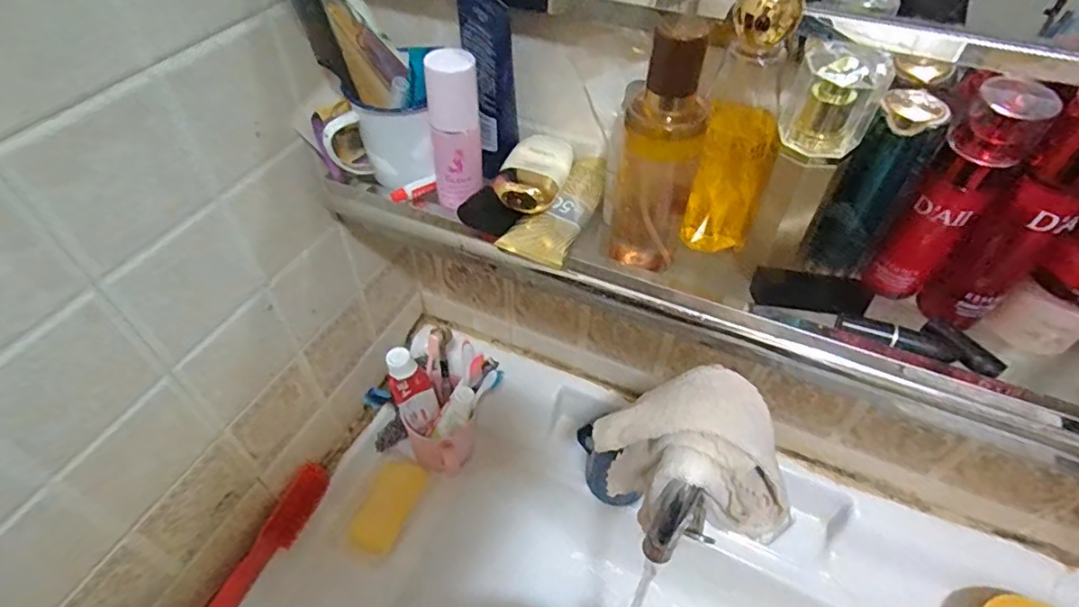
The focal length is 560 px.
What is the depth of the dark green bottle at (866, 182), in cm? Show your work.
Endpoints: (930, 92), (818, 273)
Real size ~ 13.6 cm
Apparent size = sqrt((930 - 818)**2 + (273 - 92)**2) = 213 px
Depth = focal length * real size / apparent size = 560 * 13.6 / 213 = 35.8 cm
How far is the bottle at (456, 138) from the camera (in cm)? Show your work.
Endpoints: (442, 47), (455, 210)
Real size ~ 12.4 cm
Apparent size = sqrt((455 - 442)**2 + (210 - 47)**2) = 164 px
Depth = focal length * real size / apparent size = 560 * 12.4 / 164 = 42.3 cm
